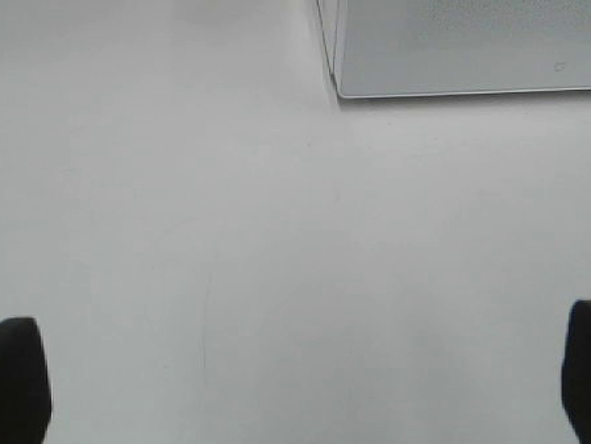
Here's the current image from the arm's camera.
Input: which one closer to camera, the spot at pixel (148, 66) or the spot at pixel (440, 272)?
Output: The spot at pixel (440, 272)
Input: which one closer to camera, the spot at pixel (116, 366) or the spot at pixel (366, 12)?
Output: The spot at pixel (116, 366)
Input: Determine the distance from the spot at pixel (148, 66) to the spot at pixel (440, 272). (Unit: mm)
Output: 313 mm
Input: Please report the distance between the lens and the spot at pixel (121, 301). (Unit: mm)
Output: 418 mm
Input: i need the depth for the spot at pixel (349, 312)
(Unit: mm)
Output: 414 mm
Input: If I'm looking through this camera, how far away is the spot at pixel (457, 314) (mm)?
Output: 415 mm
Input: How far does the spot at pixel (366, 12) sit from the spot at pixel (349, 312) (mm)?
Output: 210 mm
